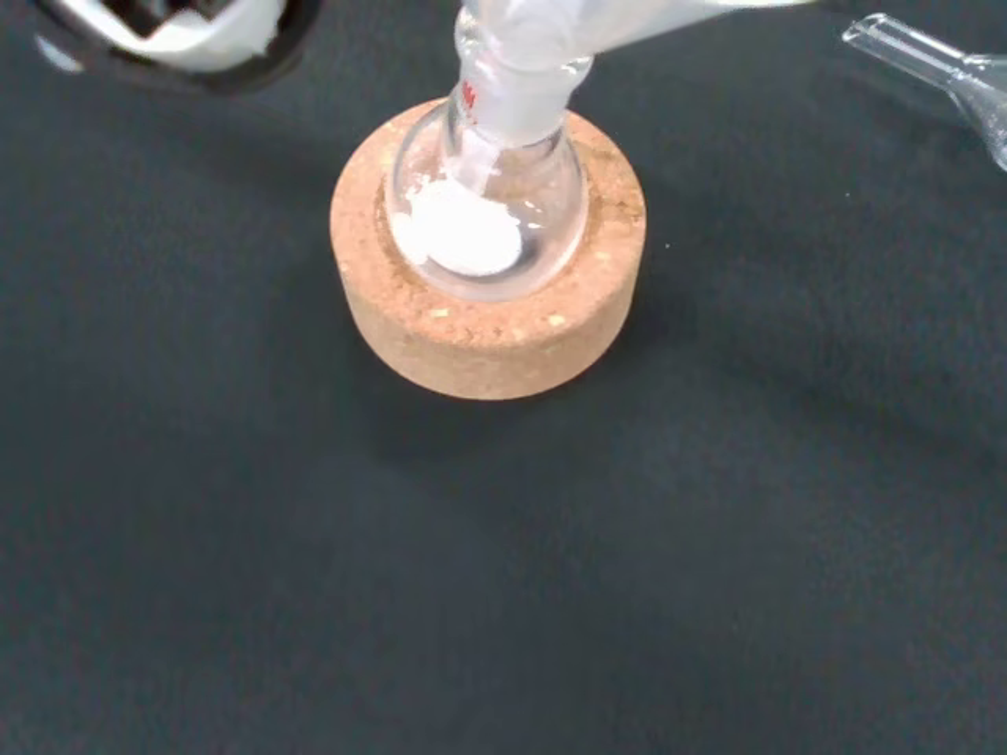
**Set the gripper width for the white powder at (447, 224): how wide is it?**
0.019 m

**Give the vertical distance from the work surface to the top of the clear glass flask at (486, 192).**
0.085 m

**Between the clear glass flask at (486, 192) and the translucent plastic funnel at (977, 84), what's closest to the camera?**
the clear glass flask

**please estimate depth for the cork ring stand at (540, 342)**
0.224 m

